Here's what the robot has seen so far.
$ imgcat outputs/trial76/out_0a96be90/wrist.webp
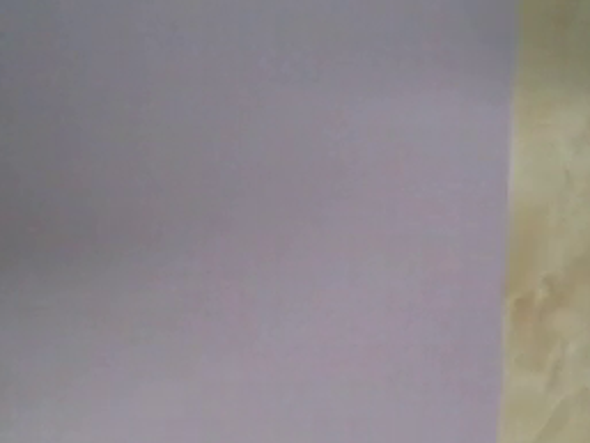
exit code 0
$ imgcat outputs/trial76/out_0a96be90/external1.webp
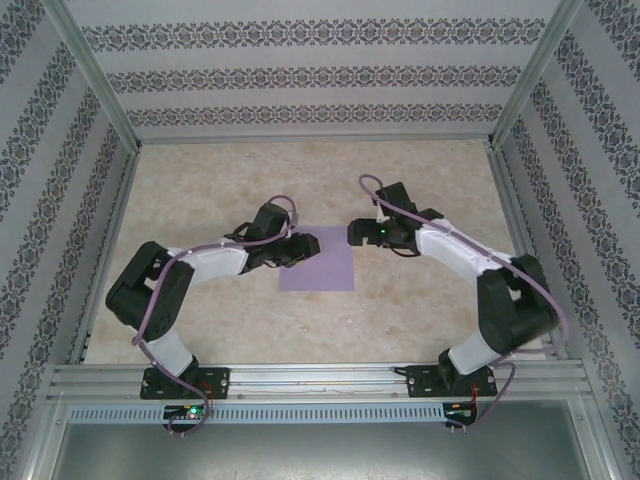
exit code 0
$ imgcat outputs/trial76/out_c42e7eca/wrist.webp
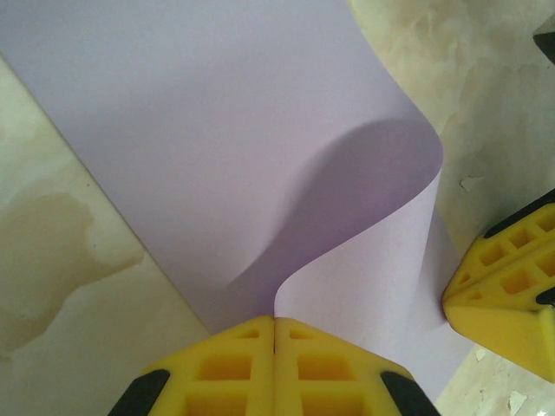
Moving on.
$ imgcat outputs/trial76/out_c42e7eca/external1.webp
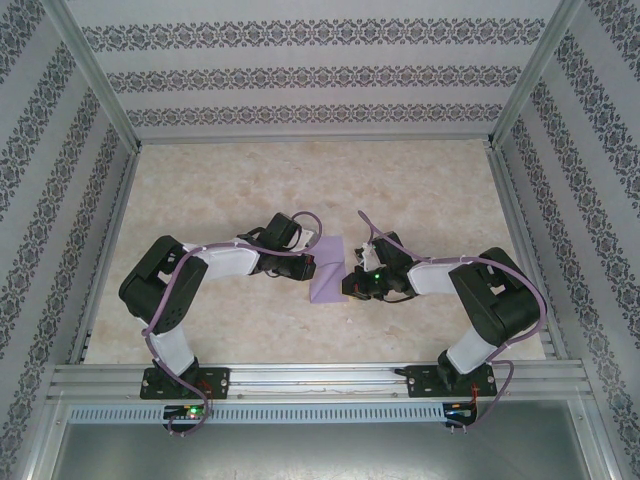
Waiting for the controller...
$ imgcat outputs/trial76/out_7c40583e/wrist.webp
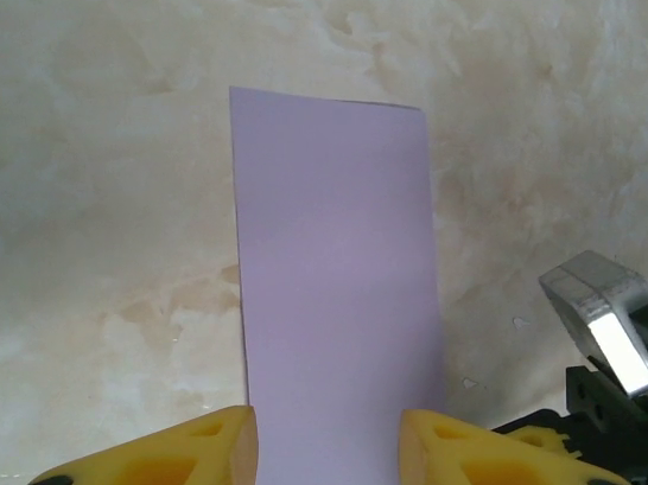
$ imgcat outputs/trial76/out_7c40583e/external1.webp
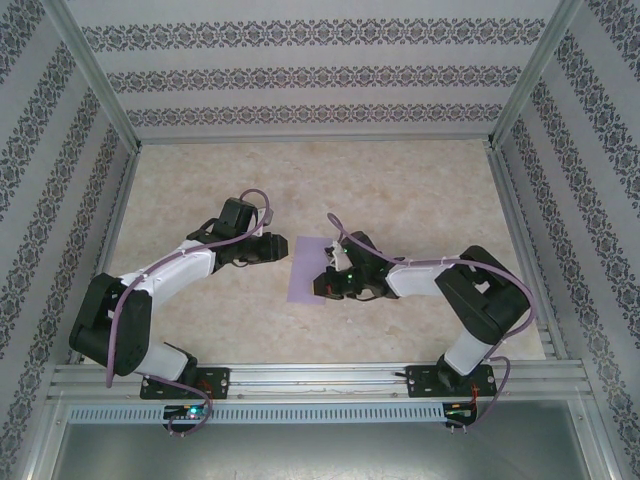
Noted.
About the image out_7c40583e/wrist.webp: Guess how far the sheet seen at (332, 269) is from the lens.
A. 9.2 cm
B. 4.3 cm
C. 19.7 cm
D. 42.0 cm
C.

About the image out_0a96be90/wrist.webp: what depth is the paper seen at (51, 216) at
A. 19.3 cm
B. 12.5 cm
B.

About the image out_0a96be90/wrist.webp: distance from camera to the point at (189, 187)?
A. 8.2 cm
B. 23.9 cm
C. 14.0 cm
C.

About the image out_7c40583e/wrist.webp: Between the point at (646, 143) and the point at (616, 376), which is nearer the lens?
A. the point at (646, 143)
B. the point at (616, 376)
B.

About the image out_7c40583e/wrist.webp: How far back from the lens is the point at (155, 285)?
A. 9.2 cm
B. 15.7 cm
B.

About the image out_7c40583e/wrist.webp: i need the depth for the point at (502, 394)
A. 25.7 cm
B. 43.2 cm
A.

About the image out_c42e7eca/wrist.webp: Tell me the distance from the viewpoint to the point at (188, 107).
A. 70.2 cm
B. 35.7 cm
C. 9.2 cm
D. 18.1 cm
C.

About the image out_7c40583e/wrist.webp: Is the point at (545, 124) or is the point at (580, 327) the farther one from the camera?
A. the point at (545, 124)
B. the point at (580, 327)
A.

